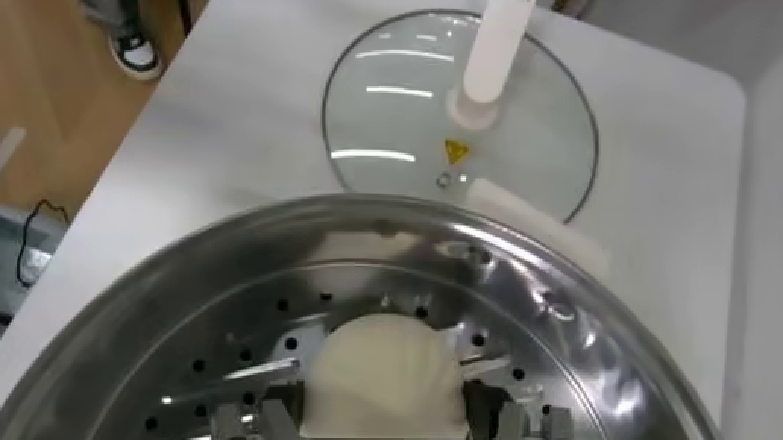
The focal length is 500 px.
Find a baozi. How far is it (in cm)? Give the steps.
Position in the image: (383, 374)
Endpoints: (307, 377), (462, 377)
Size in the image = 462 − 307 = 155 px
Actual size ≈ 7.3 cm
Distance from the camera = focal length × actual size / size in the image = 500 × 7.3 / 155 = 23.5 cm
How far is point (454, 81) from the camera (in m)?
0.520
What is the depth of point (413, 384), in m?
0.234
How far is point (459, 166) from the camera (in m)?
0.488
